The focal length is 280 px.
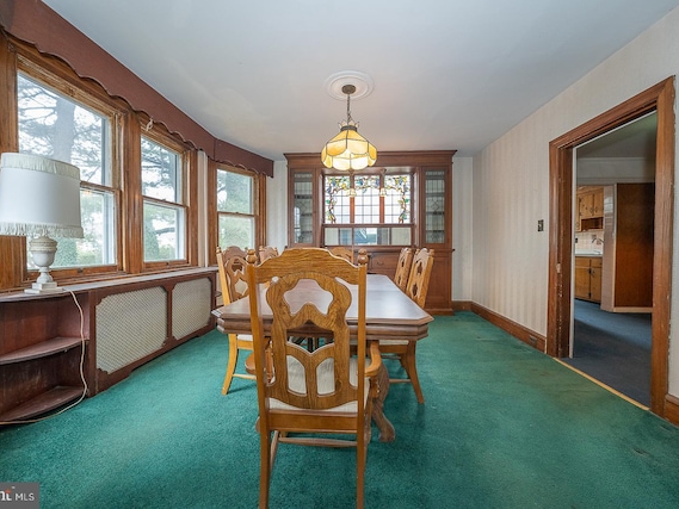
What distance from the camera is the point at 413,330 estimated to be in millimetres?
1152

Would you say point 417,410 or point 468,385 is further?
point 468,385

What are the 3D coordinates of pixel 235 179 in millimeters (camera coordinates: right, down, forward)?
(-1551, -1122, 4215)

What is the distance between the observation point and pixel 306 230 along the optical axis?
449 centimetres

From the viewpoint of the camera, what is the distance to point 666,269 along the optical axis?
1.68 metres

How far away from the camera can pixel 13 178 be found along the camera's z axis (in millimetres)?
1457

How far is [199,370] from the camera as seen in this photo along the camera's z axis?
2341mm

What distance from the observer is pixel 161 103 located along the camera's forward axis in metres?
2.67

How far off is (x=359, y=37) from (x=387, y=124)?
1444 mm

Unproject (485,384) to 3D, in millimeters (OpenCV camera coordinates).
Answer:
(1077, 963, 2097)

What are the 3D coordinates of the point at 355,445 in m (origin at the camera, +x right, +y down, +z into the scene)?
(0.06, 0.77, 1.14)

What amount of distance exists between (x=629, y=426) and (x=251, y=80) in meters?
3.53

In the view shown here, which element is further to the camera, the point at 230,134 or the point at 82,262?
the point at 230,134

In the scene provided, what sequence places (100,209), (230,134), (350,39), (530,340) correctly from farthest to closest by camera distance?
(230,134), (530,340), (100,209), (350,39)

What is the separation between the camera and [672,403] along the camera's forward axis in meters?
1.64

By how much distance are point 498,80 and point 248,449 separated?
3197 mm

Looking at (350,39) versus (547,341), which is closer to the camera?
(350,39)

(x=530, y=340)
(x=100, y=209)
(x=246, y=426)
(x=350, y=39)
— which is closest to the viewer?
(x=246, y=426)

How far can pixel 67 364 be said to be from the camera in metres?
1.93

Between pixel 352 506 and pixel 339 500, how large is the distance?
2.2 inches

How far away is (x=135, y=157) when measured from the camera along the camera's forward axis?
2.63 meters

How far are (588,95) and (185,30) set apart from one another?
120 inches

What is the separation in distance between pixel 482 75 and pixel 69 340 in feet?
11.8
